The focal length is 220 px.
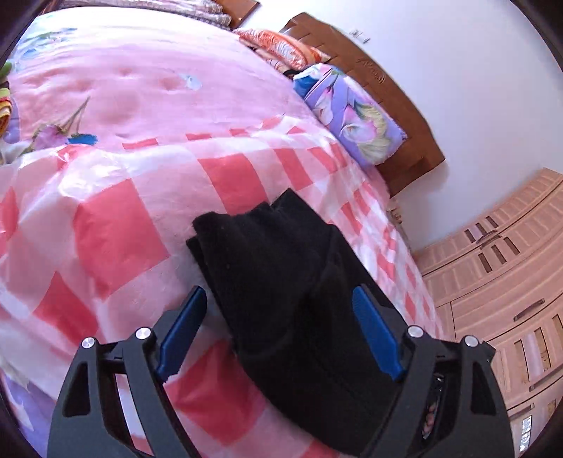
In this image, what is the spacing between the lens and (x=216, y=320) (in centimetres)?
12.4

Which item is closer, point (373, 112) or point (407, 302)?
point (407, 302)

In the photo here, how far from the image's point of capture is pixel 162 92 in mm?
315

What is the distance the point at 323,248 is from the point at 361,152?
986 mm

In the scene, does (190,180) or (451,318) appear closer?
(190,180)

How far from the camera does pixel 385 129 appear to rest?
972mm

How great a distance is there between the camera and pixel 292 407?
0.385 ft

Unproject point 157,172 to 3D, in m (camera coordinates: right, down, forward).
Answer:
(-0.093, -0.045, 0.141)

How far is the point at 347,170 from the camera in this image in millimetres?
466

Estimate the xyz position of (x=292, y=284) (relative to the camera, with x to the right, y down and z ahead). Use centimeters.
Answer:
(0.8, 3.6, 14.5)

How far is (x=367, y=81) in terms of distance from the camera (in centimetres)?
125.8

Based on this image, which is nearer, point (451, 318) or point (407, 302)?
point (407, 302)

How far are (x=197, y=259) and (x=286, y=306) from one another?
0.212ft

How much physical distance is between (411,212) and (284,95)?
142.6 centimetres

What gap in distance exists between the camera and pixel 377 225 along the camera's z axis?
462 millimetres

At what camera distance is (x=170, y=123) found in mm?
293

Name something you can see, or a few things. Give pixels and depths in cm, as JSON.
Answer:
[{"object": "pants", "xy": [289, 282], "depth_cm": 14.4}]

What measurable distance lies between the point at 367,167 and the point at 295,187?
0.950 m
